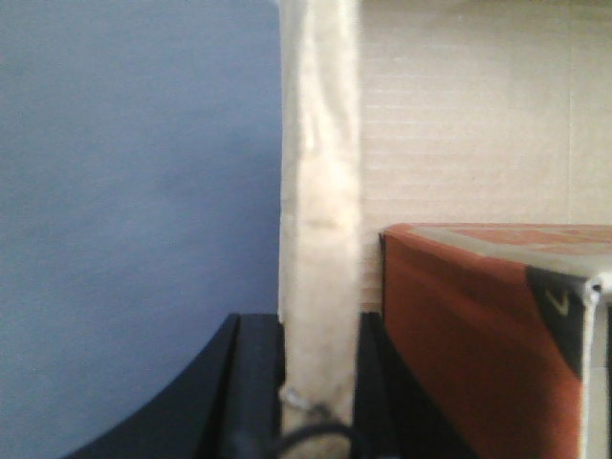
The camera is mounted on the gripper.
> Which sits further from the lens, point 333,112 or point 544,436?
point 544,436
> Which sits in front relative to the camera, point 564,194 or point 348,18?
point 348,18
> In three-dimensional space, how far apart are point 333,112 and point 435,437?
5.5 centimeters
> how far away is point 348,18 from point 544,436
10.3 centimeters
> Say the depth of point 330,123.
8.3 centimeters
